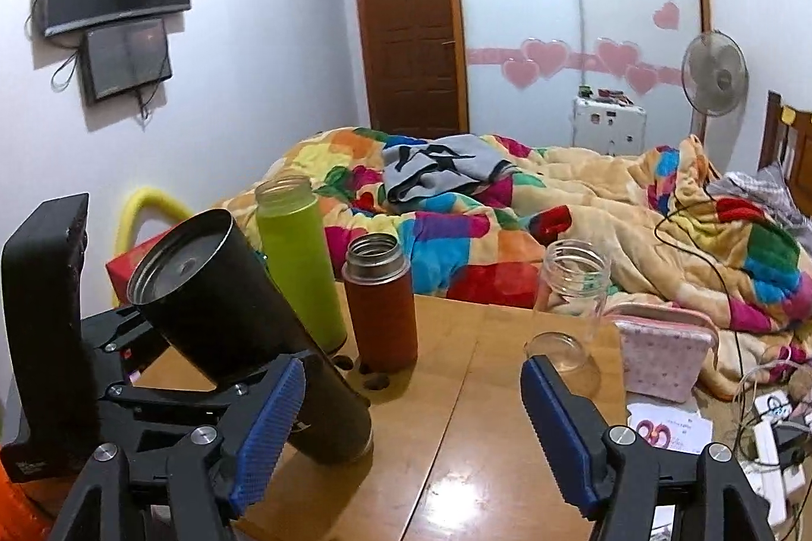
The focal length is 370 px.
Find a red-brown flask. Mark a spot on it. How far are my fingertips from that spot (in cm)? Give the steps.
Where the fingertips would meet: pixel (412, 371), depth ≈ 12.9 cm
Red-brown flask: pixel (375, 273), depth ≈ 29.9 cm
Ahead = object depth − fingertip depth = 29.9 − 12.9 = 17.0 cm
Right of the fingertips ≈ -2.8 cm
Down from the fingertips ≈ -3.4 cm
Total distance = √(ahead² + right² + down²) = √(17.0² + (-2.8)² + (-3.4)²) = 17.6 cm
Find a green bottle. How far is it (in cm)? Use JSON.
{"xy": [286, 203], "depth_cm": 30.2}
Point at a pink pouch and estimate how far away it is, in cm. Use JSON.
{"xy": [666, 342], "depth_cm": 42.3}
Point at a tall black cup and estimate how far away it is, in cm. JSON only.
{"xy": [201, 286], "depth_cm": 12.8}
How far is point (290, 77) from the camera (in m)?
2.009
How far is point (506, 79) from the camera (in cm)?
192.6
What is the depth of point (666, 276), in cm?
55.0
